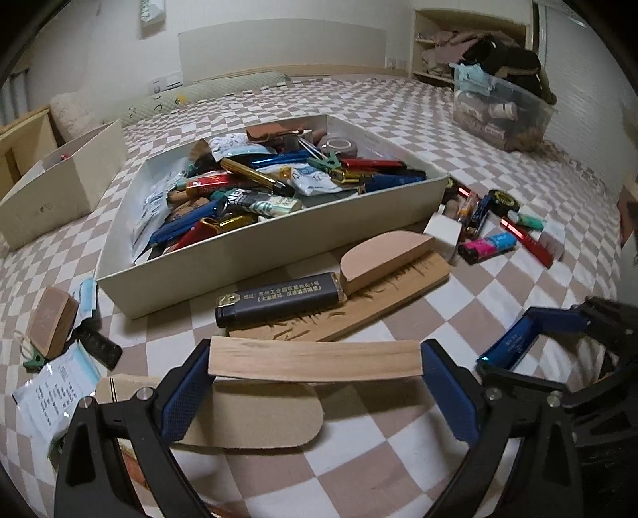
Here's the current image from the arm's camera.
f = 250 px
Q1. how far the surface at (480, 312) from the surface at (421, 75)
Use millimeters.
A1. ~1762mm

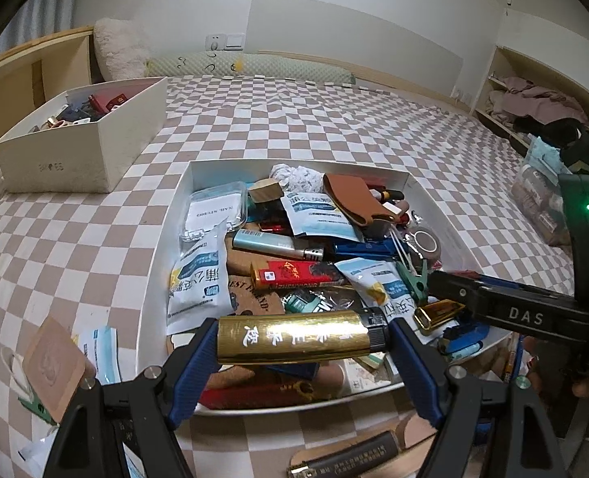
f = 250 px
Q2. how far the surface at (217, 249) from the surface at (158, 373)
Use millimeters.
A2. ~134mm

